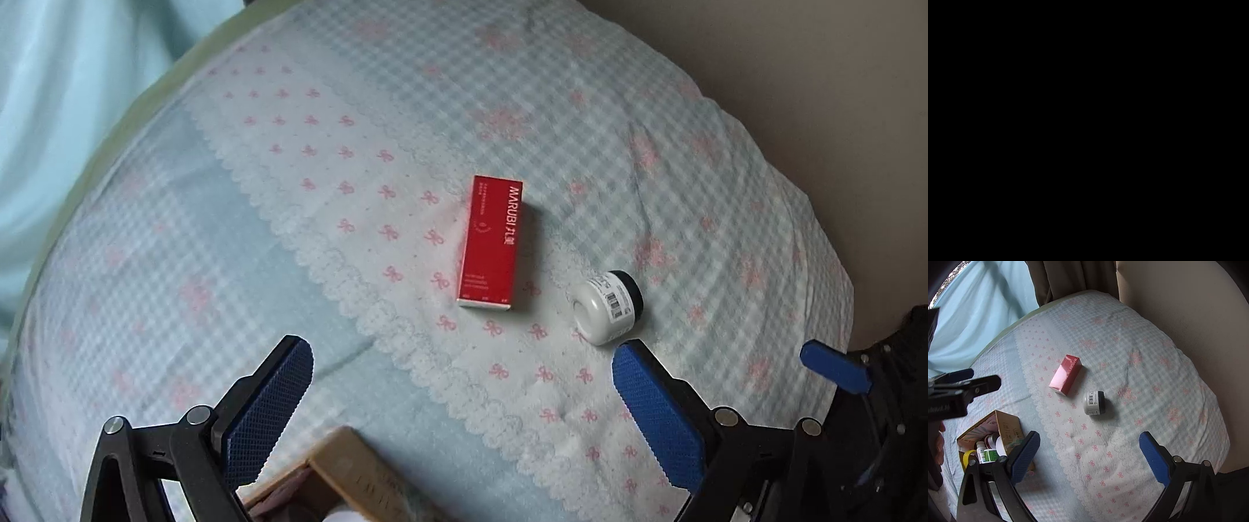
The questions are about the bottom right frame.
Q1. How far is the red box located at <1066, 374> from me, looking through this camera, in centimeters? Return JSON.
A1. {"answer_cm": 30.8}

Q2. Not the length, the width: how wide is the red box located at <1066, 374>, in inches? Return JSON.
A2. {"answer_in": 2.2}

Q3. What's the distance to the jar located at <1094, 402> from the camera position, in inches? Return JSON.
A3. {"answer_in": 10.5}

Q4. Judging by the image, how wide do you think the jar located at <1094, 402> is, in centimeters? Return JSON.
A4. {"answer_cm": 4.1}

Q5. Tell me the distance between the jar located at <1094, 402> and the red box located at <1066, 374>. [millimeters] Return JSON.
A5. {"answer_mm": 106}

